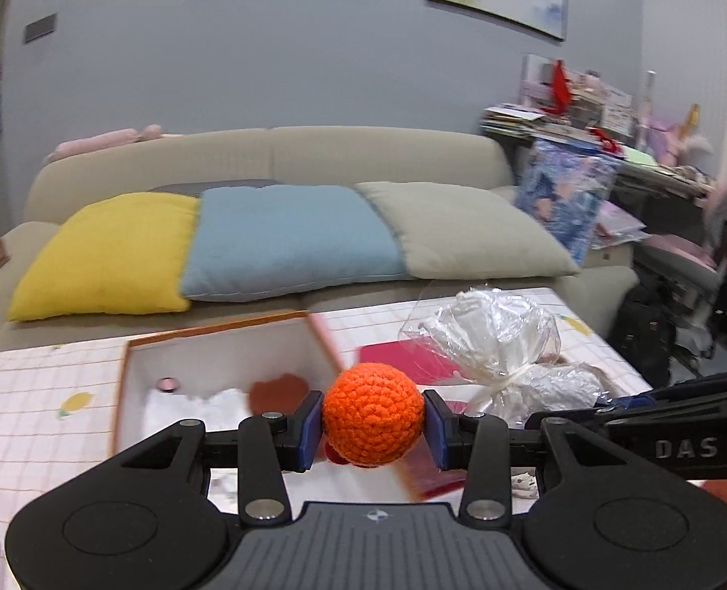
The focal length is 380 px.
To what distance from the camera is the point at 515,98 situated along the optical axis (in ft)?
5.050

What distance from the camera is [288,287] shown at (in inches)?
26.07

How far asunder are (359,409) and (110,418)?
429 mm

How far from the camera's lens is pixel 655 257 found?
1220mm

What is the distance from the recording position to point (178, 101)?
3.842ft

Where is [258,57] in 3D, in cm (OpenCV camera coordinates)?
(-40.3, -90.0, 118.5)

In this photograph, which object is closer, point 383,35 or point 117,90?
point 117,90

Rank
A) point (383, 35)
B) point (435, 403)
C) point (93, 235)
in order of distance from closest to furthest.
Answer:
point (435, 403) < point (93, 235) < point (383, 35)

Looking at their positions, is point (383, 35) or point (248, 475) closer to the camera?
point (248, 475)

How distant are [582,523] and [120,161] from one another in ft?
4.769

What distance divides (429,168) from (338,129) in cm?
37.7

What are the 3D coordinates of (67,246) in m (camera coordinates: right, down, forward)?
(-0.618, -0.109, 0.603)

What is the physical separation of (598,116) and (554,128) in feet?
1.818

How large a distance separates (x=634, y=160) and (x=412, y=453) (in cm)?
153.6

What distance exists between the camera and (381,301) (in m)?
0.725

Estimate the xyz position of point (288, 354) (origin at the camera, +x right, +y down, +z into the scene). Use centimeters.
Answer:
(-8.8, 6.9, 43.2)

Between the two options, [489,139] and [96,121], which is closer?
[96,121]

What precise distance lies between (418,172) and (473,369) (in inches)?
50.82

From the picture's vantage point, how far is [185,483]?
0.063 meters

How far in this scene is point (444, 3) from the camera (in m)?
1.241

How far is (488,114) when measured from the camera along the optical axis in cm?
152.2

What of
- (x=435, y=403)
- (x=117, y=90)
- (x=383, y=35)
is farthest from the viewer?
(x=383, y=35)

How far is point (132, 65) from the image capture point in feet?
3.399
